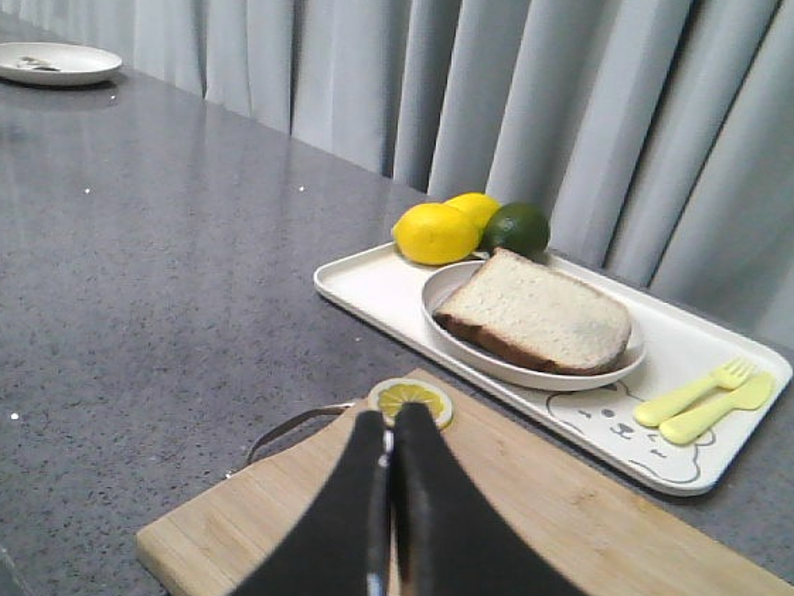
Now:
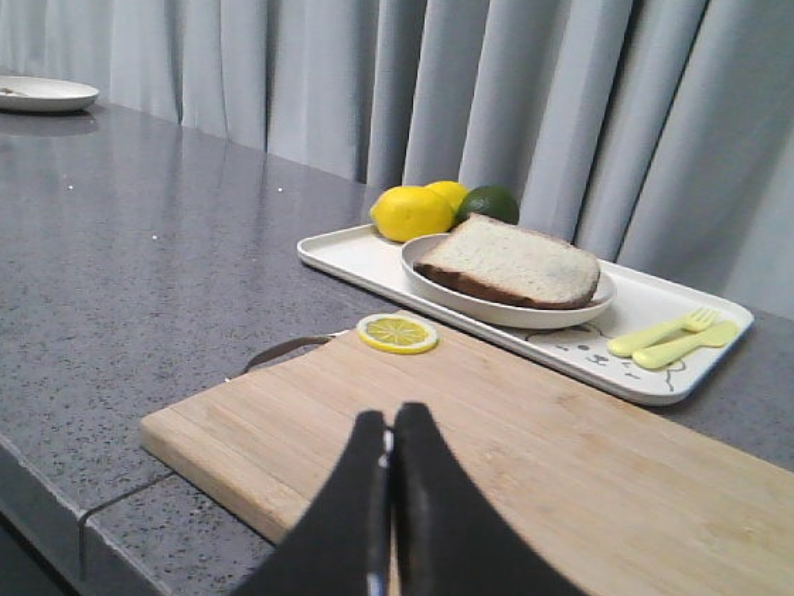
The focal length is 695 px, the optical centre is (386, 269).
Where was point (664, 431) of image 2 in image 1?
[686, 543]
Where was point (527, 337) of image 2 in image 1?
[548, 399]
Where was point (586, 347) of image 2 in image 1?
[611, 412]
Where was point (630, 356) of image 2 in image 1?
[657, 427]
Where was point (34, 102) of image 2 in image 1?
[55, 77]
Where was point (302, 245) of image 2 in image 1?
[319, 275]
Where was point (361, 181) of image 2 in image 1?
[387, 176]
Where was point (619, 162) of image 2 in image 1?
[660, 181]
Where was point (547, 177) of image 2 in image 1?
[581, 189]
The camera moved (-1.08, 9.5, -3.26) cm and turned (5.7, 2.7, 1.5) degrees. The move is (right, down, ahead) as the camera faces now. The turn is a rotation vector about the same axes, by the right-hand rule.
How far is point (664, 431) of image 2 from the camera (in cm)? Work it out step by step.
Same point in image 1: (686, 543)
Lens distortion: small
Corrected for the turn = (686, 543) rotated by (-5.7, -2.7, -1.5) degrees = (668, 612)
Parallax in y = 612 - 431 = 181 px
Pixels from centre = 612 - 269 = 343 px
Depth = (focal length * move down - pixels from centre * move ahead) / parallax = (695 * 9.5 - 343 * (-3.26)) / 181 = (6602.5 - (-1118.18)) / 181 = 7720.68 / 181 = 42.7 cm
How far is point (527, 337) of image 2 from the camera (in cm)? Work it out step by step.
Same point in image 1: (548, 399)
Lens distortion: small
Corrected for the turn = (548, 399) rotated by (-5.7, -2.7, -1.5) degrees = (521, 466)
Parallax in y = 466 - 337 = 129 px
Pixels from centre = 466 - 269 = 197 px
Depth = (focal length * move down - pixels from centre * move ahead) / parallax = (695 * 9.5 - 197 * (-3.26)) / 129 = (6602.5 - (-642.22)) / 129 = 7244.72 / 129 = 56.2 cm
